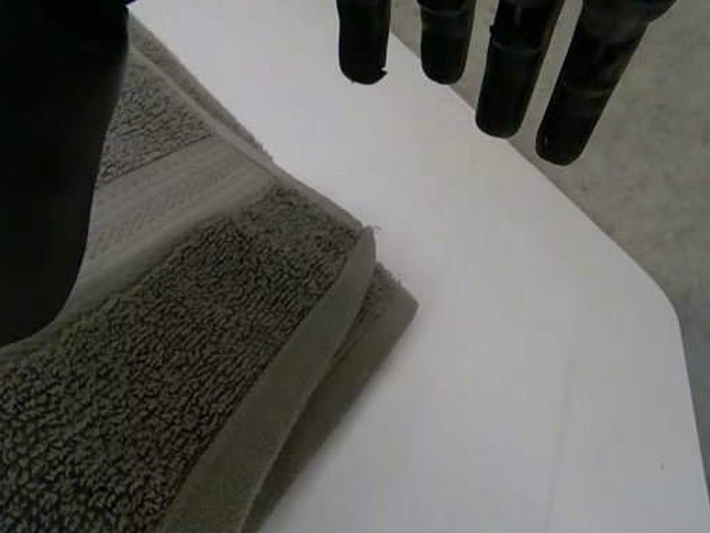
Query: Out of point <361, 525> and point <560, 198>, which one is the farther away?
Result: Looks like point <560, 198>.
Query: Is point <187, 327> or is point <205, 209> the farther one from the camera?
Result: Farther: point <205, 209>
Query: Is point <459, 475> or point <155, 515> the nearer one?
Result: Point <155, 515> is in front.
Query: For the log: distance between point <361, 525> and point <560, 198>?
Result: Roughly 48.3 cm in a straight line.
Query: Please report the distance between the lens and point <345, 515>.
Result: Somewhere near 18.2 cm.
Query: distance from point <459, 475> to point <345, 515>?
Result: The distance is about 6.6 cm.
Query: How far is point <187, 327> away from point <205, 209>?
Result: It's about 5.7 cm.
